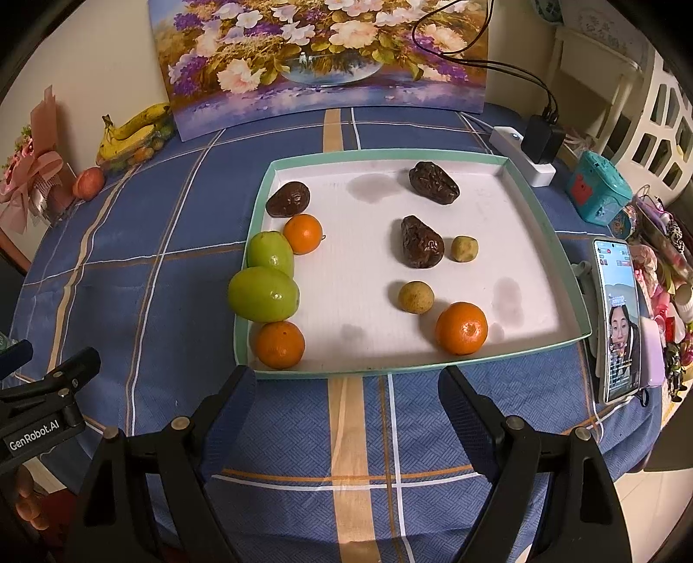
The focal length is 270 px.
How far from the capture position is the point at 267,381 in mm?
188

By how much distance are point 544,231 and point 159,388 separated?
40.1cm

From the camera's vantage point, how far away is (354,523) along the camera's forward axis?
135 millimetres

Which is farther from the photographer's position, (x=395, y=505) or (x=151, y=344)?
(x=151, y=344)

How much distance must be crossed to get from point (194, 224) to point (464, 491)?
1.205 ft

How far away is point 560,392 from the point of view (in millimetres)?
163

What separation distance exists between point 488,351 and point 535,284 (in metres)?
0.09

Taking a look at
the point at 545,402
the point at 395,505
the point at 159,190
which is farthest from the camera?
the point at 159,190

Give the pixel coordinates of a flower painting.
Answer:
(321, 56)

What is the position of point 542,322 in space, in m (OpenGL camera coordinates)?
(0.176, -0.023, -0.190)

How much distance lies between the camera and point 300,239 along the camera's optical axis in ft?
0.70

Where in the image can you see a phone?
[618, 320]

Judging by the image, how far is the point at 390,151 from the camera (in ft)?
0.84

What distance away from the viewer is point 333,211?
10.03 inches

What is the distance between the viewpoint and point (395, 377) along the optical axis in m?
0.18

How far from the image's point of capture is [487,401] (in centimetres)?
7.9

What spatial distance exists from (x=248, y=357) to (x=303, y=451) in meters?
0.08

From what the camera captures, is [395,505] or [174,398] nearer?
[395,505]

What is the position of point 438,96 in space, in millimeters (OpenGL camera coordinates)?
(163, 350, -347)
